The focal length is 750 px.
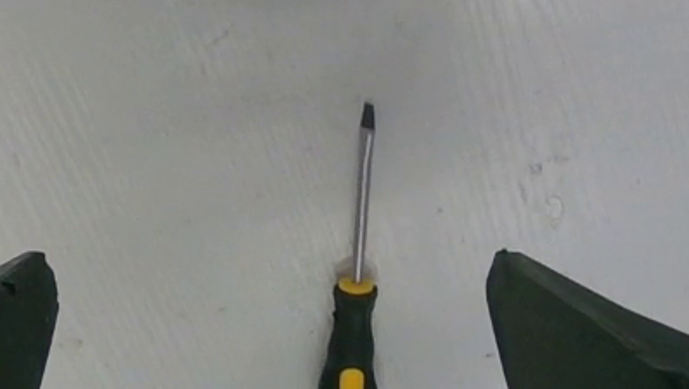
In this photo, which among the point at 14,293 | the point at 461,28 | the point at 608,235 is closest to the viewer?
the point at 14,293

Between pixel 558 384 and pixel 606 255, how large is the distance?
0.210 m

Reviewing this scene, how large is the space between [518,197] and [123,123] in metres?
0.161

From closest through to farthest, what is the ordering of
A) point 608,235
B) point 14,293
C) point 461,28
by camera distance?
point 14,293 → point 461,28 → point 608,235

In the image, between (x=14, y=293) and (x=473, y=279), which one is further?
(x=473, y=279)

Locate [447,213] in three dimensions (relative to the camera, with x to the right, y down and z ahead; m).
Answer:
(0.041, 0.007, 0.307)

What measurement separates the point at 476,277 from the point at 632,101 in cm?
9.2

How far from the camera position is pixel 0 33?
0.933 ft

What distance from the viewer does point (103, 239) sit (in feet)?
1.034

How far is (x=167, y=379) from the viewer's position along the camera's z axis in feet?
1.115

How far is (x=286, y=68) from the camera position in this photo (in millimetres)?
287

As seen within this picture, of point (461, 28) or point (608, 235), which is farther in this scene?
point (608, 235)

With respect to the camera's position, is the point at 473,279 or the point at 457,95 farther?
the point at 473,279

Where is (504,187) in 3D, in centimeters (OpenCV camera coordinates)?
(6.2, -0.3, 30.3)

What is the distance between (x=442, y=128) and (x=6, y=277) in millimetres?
203

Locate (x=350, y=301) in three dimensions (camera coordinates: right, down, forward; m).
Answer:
(0.002, 0.043, 0.309)

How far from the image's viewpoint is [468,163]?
299 millimetres

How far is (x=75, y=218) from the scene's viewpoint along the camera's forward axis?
0.312 metres

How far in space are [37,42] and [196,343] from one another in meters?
0.146

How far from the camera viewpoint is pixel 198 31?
28.2 centimetres

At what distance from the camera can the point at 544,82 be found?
0.287 metres

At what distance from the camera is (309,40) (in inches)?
11.14

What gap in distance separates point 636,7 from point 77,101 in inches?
8.51
